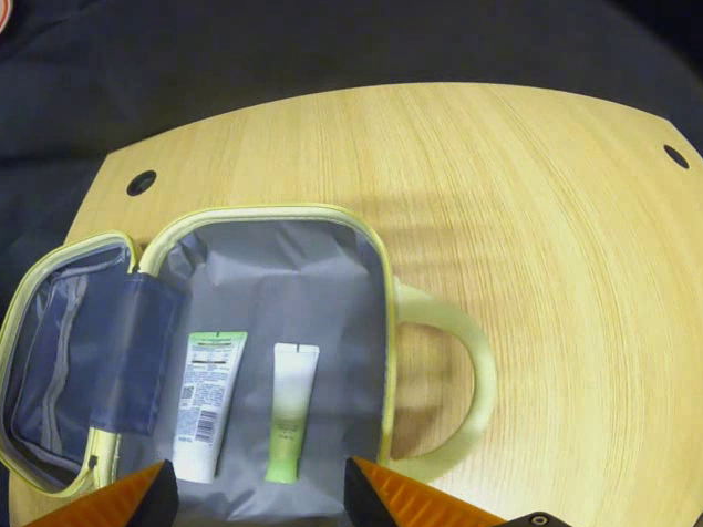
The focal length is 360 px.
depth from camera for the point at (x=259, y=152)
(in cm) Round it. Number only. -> 44
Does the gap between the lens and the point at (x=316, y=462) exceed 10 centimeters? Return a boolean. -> True
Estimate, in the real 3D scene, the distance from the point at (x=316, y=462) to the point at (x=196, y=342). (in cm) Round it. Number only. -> 16
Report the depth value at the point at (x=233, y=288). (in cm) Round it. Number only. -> 32
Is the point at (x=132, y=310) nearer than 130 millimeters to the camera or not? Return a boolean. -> False
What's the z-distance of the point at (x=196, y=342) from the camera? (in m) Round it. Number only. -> 0.29
